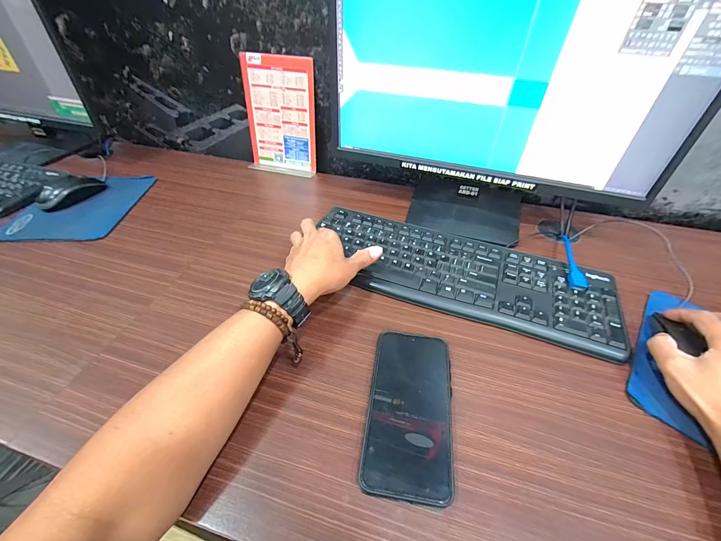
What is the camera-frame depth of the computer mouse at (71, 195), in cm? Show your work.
Edges: (38, 207), (103, 181)
Physical size across the line of sight: about 12.7 cm
Size in the image = sqrt((103 - 38)^2 + (207 - 181)^2) = 70 px
Focal length: about 310 px
Distance from the camera = focal length * physical size / size in the image = 310 * 12.7 / 70 = 56.2 cm
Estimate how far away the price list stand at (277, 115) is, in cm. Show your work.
Edges: (277, 54), (280, 173)
Physical size across the line of sight: about 24.4 cm
Size in the image = sqrt((280 - 277)^2 + (173 - 54)^2) = 119 px
Distance from the camera = focal length * physical size / size in the image = 310 * 24.4 / 119 = 63.6 cm
